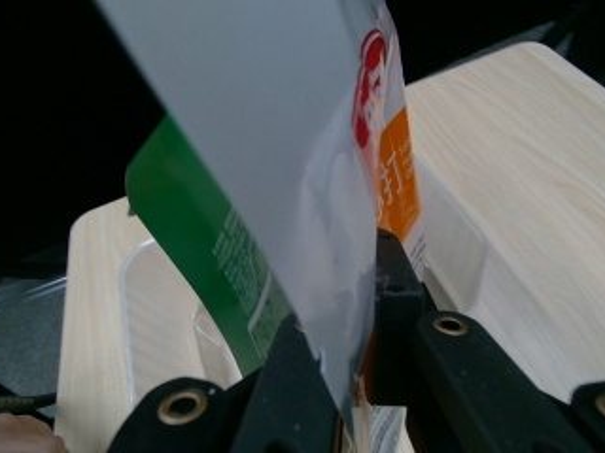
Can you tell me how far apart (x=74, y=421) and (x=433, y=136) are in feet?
1.404

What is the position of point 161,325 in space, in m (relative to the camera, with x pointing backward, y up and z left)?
(-0.324, -0.078, 0.110)

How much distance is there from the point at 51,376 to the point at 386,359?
1296mm

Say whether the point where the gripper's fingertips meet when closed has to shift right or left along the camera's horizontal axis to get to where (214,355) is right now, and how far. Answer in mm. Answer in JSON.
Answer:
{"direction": "left", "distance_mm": 86}

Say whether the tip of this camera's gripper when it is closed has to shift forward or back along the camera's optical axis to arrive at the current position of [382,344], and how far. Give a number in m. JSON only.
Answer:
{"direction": "back", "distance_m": 0.036}

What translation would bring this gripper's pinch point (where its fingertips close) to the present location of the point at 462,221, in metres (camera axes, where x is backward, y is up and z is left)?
(-0.150, 0.010, -0.091)

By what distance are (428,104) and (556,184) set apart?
16.6cm

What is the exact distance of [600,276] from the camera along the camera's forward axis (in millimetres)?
308

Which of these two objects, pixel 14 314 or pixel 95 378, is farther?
pixel 14 314

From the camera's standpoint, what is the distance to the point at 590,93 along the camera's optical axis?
16.41 inches

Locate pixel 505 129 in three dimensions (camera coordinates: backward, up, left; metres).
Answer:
(-0.416, 0.101, -0.210)

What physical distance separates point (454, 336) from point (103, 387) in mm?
370

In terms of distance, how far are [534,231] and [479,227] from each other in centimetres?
4.4

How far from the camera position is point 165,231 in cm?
12.6

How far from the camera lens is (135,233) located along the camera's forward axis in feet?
1.495

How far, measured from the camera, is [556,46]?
1169 mm

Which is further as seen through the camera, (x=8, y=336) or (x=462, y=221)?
(x=8, y=336)

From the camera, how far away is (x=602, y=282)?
1.003 ft

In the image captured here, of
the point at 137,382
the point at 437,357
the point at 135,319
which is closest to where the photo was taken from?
the point at 437,357

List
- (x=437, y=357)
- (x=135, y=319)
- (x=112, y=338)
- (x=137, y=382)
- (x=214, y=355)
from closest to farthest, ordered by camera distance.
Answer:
1. (x=437, y=357)
2. (x=137, y=382)
3. (x=135, y=319)
4. (x=214, y=355)
5. (x=112, y=338)

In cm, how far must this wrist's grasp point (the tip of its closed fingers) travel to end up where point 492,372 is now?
5.8

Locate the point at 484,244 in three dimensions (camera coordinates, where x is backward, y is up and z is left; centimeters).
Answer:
(-24.9, -1.1, -11.2)

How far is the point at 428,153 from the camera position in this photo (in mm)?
422

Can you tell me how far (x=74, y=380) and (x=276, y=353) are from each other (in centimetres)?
37.7

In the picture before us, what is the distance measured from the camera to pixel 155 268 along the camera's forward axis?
32.8cm

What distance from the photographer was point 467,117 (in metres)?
0.438

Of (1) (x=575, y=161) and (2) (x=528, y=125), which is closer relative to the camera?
(1) (x=575, y=161)
